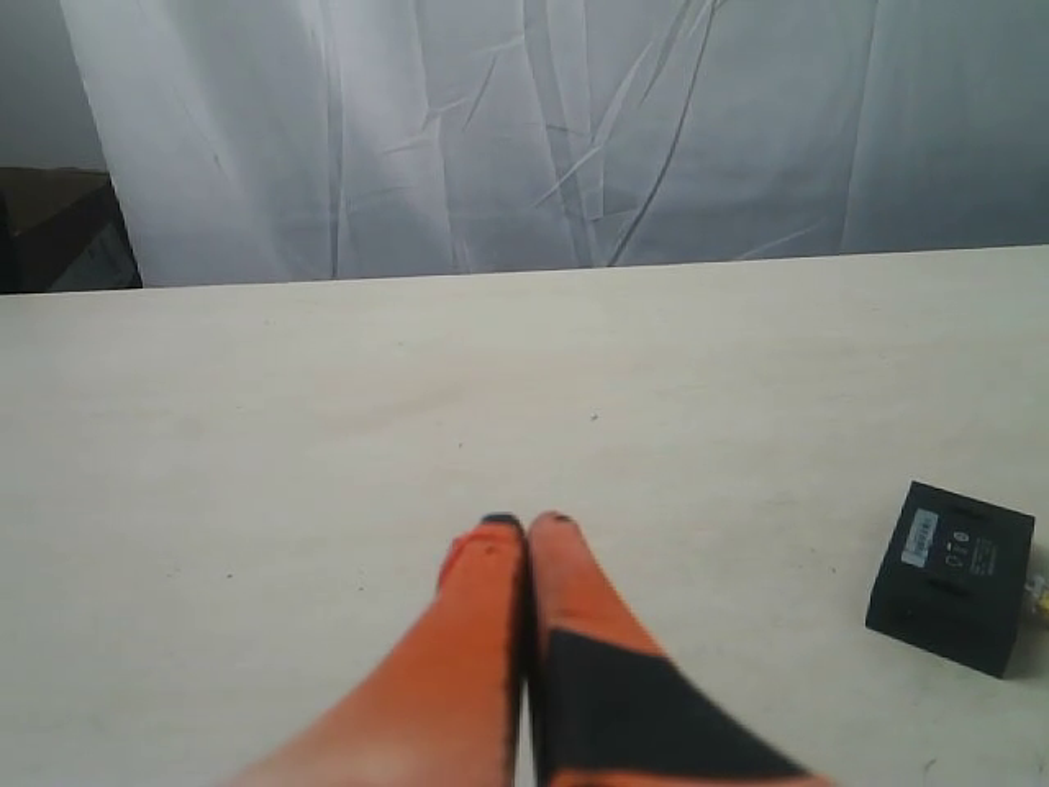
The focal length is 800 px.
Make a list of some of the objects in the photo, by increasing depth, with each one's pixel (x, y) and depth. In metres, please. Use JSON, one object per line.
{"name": "black electronic box", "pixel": [949, 582], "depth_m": 0.341}
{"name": "white plastic sheet", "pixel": [245, 140], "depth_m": 0.752}

